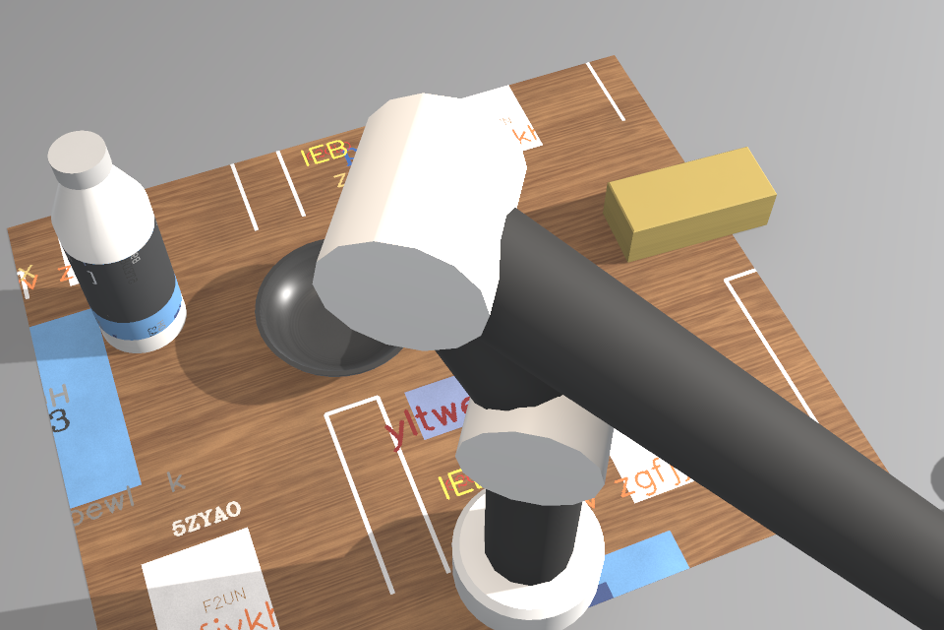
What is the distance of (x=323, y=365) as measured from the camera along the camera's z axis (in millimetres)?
721

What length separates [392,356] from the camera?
70.5 cm

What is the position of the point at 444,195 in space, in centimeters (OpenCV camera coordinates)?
(-0.9, -3.9, 39.2)

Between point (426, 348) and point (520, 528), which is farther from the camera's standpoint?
point (520, 528)

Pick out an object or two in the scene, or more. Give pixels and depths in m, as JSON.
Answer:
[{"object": "block", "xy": [688, 204], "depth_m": 0.761}]

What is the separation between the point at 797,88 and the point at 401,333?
54.5 centimetres

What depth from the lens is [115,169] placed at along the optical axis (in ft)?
2.11

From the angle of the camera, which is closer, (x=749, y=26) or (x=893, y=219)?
(x=893, y=219)

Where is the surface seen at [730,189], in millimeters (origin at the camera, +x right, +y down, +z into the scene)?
(167, -81, 768)

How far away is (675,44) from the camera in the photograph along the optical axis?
2.921 ft

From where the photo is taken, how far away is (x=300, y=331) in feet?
2.43

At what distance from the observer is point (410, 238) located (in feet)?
1.25

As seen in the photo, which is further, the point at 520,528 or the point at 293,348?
the point at 293,348

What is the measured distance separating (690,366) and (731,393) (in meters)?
0.02

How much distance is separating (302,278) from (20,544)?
22.8 cm

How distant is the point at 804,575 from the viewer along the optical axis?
0.66 metres

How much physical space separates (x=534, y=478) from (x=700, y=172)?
1.145ft

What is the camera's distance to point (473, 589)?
616 mm
